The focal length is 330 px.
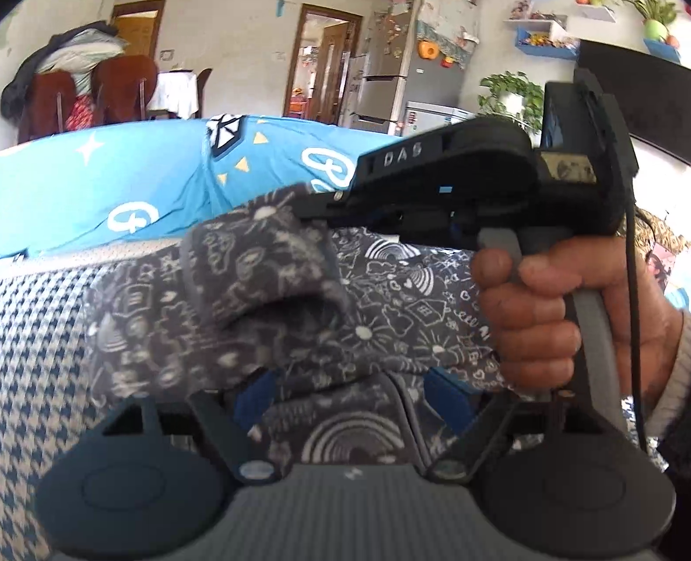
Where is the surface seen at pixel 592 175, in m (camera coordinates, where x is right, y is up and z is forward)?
(0.108, 0.048, 0.109)

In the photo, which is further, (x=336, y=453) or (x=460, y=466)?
(x=336, y=453)

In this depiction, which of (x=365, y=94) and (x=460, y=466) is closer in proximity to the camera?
(x=460, y=466)

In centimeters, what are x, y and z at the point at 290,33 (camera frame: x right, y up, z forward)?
(-71.9, 316.3, 325.4)

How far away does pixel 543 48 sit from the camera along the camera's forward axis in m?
1.368

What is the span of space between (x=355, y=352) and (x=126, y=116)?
1.645 meters

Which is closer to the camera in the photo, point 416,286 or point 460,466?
point 460,466

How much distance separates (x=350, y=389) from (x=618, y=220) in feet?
0.682

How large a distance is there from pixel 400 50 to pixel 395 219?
2.463 m

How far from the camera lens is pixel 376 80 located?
2.302 m

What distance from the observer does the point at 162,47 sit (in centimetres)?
271.8

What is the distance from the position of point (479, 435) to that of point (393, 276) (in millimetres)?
342

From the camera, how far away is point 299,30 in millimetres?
3275

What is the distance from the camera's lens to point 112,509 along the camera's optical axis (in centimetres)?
3.7

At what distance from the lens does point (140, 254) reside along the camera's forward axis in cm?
37.0

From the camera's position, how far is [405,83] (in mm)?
2057

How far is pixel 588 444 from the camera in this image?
5.4cm

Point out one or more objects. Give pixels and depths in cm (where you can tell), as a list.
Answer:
- grey doodle-print fleece jacket (390,310): 34.9 cm
- houndstooth blanket (35,346)
